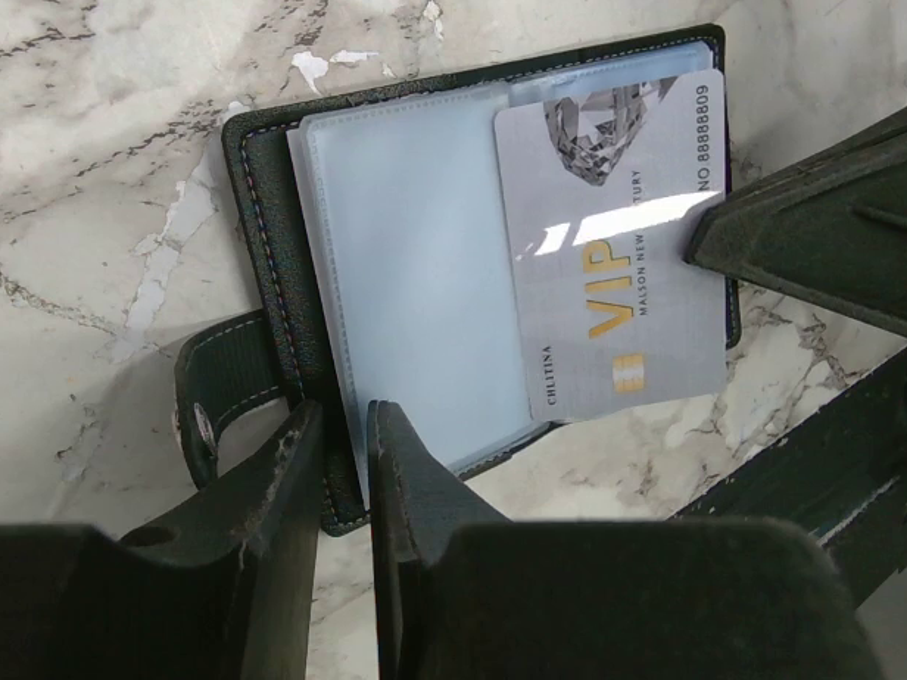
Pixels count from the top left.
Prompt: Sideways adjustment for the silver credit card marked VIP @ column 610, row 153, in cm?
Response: Just about 6.6 cm to the right.

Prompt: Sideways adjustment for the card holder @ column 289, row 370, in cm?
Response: Just about 1.3 cm to the left.

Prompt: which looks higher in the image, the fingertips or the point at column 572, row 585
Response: In the image, the fingertips appear higher than the point at column 572, row 585.

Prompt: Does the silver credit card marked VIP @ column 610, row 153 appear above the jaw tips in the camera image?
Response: Yes.

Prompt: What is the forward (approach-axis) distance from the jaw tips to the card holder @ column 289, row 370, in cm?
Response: About 0.5 cm, forward only.

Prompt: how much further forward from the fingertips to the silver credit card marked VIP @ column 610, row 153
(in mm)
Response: Around 57 mm to go.

